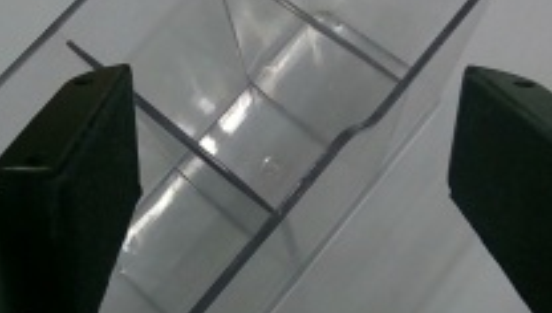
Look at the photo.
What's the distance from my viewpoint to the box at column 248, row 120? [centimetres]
Around 21.8 cm.
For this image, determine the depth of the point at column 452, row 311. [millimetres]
Its depth is about 192 mm.
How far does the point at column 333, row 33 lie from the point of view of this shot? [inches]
Maybe 8.9 in.
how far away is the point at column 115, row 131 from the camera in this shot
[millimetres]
Roughly 96 mm.
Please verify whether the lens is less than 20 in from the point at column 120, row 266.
yes
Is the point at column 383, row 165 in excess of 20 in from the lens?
no
